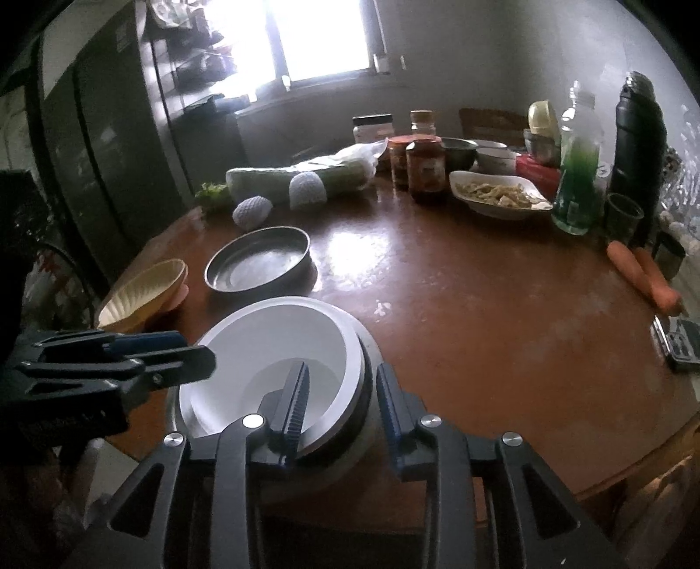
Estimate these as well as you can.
Prompt: Estimate depth: pixel (536, 261).
Response: Around 25.8 centimeters.

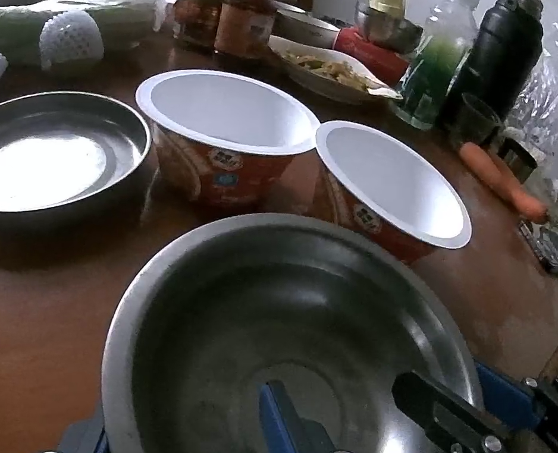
Prompt: Estimate depth: pixel (137, 325).
Response: Around 10.0 centimeters.

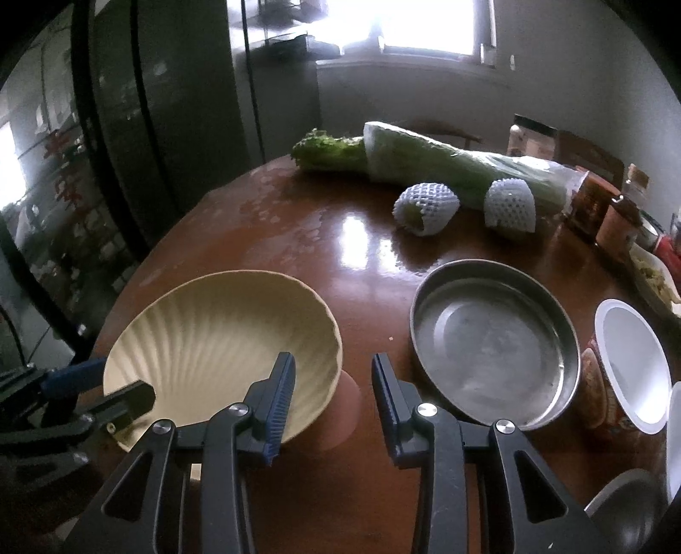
Prompt: Estimate depth: pixel (392, 178).
Response: Around 31.6 centimeters.

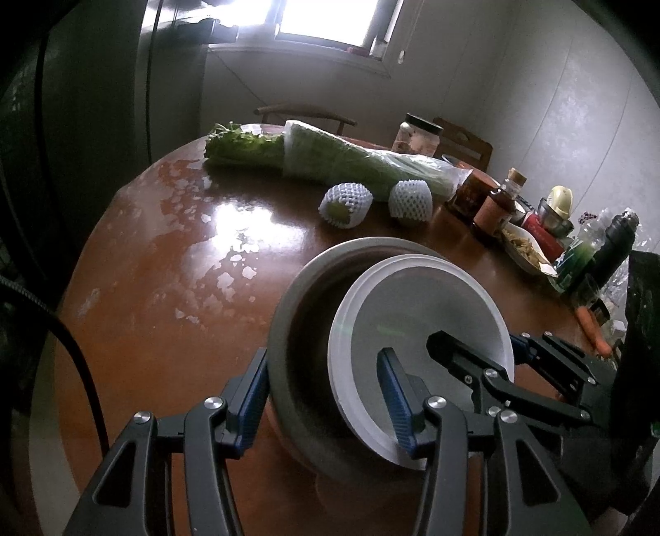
Prompt: Estimate depth: pixel (527, 337).
Response: Around 13.1 centimeters.

